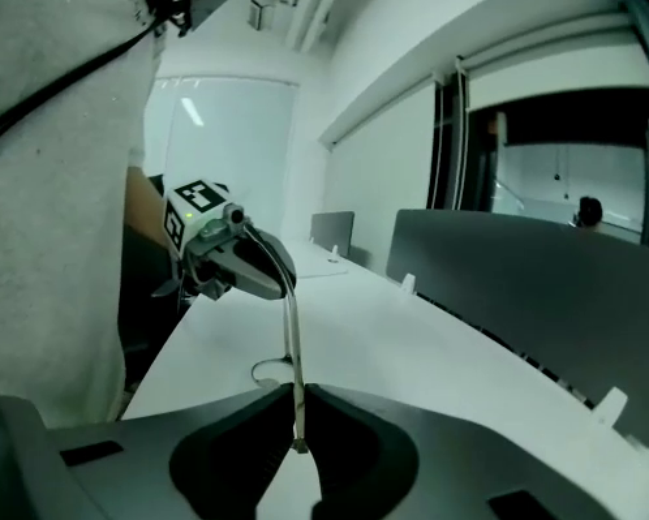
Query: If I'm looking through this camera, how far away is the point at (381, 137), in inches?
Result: The depth is 46.3 inches.
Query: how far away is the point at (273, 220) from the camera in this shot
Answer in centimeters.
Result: The point at (273, 220) sits about 197.6 centimeters away.
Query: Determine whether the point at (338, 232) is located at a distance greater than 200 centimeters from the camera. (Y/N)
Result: N.
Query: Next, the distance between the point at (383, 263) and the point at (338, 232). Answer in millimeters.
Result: Looks like 322 millimeters.
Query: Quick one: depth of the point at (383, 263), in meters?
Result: 1.111 meters or so.
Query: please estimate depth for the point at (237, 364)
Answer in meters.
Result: The depth is 0.208 meters.
